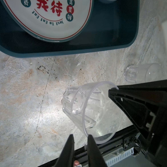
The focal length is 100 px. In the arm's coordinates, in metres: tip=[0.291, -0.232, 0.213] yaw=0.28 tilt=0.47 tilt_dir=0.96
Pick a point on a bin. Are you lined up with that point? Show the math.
Bin: at (49, 53)
Where the gripper would land: (53, 90)
Gap right in the picture ~ -0.012 m
Gap up in the picture ~ 0.090 m
Picture right, in the arm's axes = (cos(yaw), sin(yaw)) = (cos(0.28), sin(0.28)) = (0.961, 0.276)
Picture up, in the arm's axes = (-sin(yaw), cos(yaw)) = (-0.276, 0.961)
Move = gap right * picture right + gap up * picture up = -0.012 * (0.961, 0.276) + 0.090 * (-0.276, 0.961) = (-0.036, 0.083) m
Goal = tip + move = (0.291, -0.232) + (-0.036, 0.083) = (0.255, -0.149) m
Length of the move = sqrt((-0.036)**2 + 0.083**2) = 0.090 m
Lined up (within 0.02 m)? 0.090 >= 0.02, so no
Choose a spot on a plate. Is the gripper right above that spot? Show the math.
Plate: at (49, 18)
Where the gripper would land: (53, 90)
Gap right in the picture ~ -0.004 m
Gap up in the picture ~ 0.168 m
Picture right, in the arm's axes = (cos(yaw), sin(yaw)) = (cos(0.28), sin(0.28)) = (0.961, 0.276)
Picture up, in the arm's axes = (-sin(yaw), cos(yaw)) = (-0.276, 0.961)
Move = gap right * picture right + gap up * picture up = -0.004 * (0.961, 0.276) + 0.168 * (-0.276, 0.961) = (-0.050, 0.160) m
Goal = tip + move = (0.291, -0.232) + (-0.050, 0.160) = (0.241, -0.072) m
Length of the move = sqrt((-0.050)**2 + 0.160**2) = 0.168 m
Lined up (within 0.02 m)? 0.168 >= 0.02, so no
